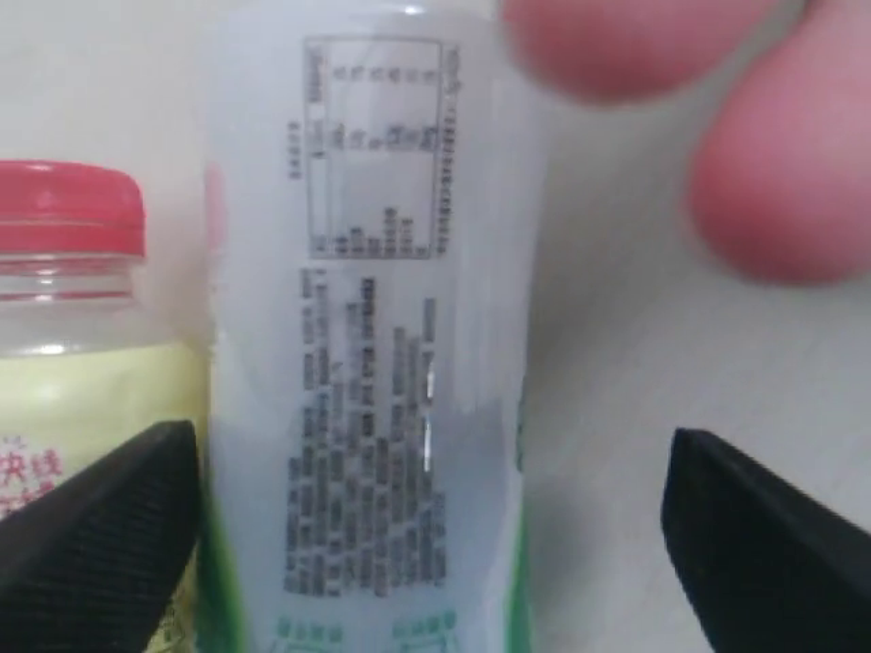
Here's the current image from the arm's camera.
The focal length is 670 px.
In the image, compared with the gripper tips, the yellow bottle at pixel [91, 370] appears higher.
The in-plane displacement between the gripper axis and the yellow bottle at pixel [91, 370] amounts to 6.4 centimetres left and 1.6 centimetres up.
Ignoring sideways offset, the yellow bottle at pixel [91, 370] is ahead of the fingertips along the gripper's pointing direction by 1.0 centimetres.
